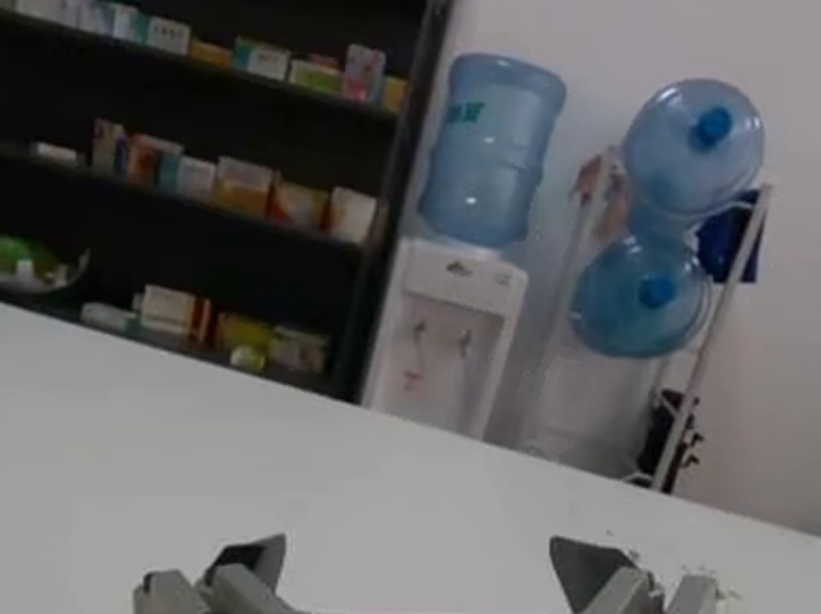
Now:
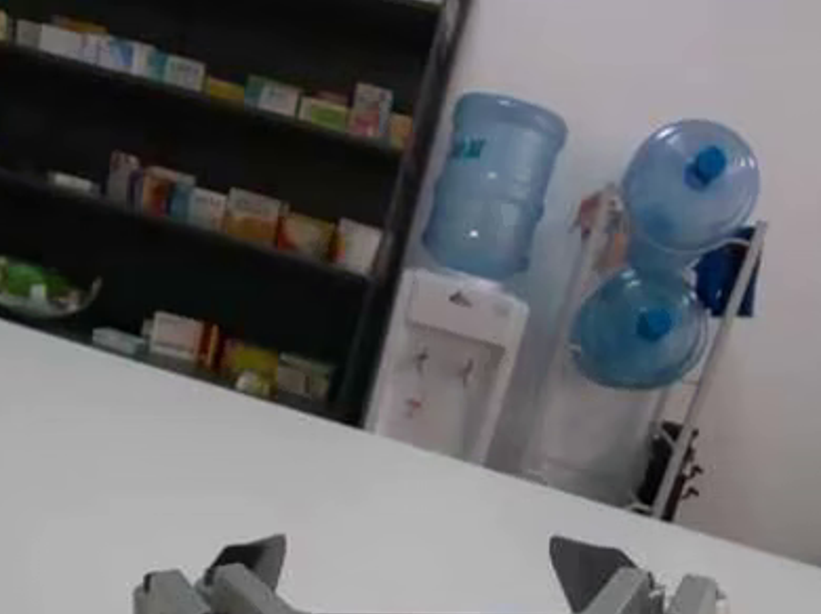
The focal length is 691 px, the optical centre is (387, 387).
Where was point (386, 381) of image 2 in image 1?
[383, 353]
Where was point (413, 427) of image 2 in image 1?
[411, 400]
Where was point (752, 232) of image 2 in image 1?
[756, 195]
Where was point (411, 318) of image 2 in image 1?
[408, 288]
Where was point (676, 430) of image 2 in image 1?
[678, 398]
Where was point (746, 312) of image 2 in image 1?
[749, 278]
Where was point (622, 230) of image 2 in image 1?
[622, 195]
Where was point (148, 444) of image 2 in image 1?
[140, 429]
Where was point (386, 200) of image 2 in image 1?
[381, 168]
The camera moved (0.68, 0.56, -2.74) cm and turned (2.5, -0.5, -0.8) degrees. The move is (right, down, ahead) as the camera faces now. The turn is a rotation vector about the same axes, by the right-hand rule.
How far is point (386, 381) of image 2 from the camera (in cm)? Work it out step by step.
In image 1: (383, 353)
Lens distortion: small
With the camera's turn undone = (383, 353) rotated by (-2.5, 0.5, 0.8) degrees = (389, 383)
Shift in x = 389 − 386 = 3 px, too small to triangulate
Estimated depth ≈ 163.9 cm
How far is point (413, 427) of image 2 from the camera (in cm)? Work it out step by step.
In image 1: (411, 400)
Lens distortion: small
With the camera's turn undone = (411, 400) rotated by (-2.5, 0.5, 0.8) degrees = (417, 431)
Shift in x = 417 − 413 = 4 px, too small to triangulate
Estimated depth ≈ 167.7 cm
